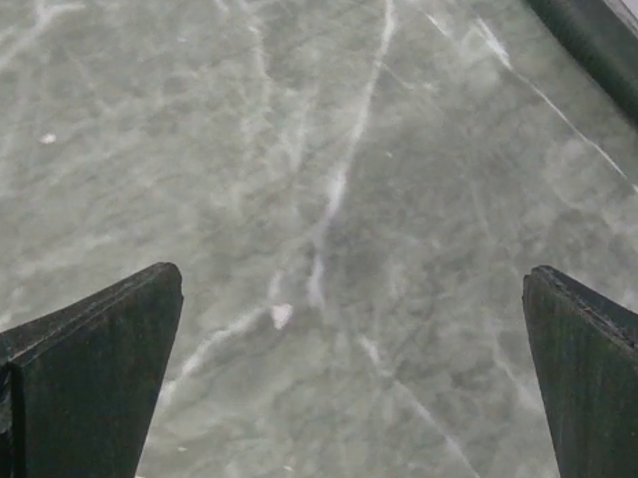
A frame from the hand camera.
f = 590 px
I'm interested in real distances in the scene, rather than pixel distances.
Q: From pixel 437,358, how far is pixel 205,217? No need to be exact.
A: Roughly 11 cm.
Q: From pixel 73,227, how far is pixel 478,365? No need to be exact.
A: Roughly 17 cm.
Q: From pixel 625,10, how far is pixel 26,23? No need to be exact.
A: Roughly 31 cm.
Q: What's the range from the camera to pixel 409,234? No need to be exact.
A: Roughly 24 cm.
